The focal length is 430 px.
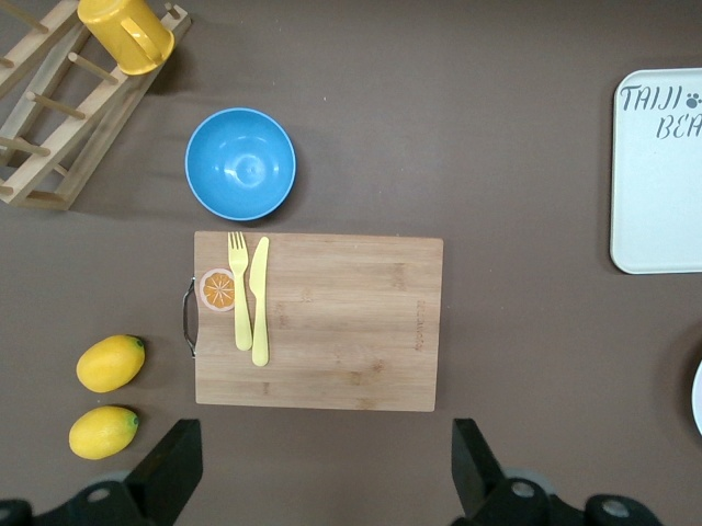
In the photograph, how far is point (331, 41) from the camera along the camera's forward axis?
55.2 cm

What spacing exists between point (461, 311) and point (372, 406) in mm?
177

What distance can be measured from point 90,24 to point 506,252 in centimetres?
55.4

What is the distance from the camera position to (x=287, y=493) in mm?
606

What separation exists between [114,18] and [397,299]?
45.0 cm

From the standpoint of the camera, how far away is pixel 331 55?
55.4 centimetres

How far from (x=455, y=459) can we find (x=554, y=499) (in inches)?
1.68

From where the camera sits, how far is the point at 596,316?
0.583m

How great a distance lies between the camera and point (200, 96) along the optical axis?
0.559m

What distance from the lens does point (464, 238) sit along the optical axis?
1.884 feet

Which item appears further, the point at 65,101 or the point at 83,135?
the point at 65,101

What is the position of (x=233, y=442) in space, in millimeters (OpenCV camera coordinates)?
(-172, 247, 599)

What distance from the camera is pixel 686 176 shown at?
0.564 m

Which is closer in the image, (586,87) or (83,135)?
(83,135)

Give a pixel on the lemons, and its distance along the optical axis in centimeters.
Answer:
(111, 364), 53.9 centimeters

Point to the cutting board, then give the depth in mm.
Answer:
[329, 319], 570 mm

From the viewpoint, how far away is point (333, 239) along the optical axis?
56.1 centimetres

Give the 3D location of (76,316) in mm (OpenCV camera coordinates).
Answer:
(-387, 67, 585)
